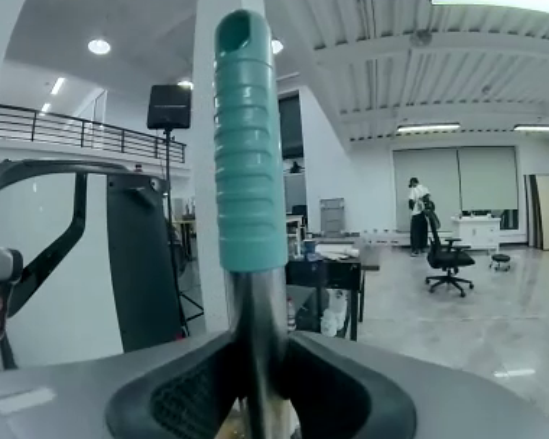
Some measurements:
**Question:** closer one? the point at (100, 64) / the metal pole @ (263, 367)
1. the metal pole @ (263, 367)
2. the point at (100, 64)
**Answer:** 1.

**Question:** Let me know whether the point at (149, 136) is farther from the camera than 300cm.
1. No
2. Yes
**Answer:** 2.

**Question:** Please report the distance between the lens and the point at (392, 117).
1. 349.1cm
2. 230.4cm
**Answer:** 1.

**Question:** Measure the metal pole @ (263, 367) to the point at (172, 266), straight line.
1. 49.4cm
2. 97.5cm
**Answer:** 2.

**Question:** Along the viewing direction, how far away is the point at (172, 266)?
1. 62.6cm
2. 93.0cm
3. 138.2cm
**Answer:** 2.

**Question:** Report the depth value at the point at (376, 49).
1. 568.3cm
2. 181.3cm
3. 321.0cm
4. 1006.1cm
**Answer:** 2.

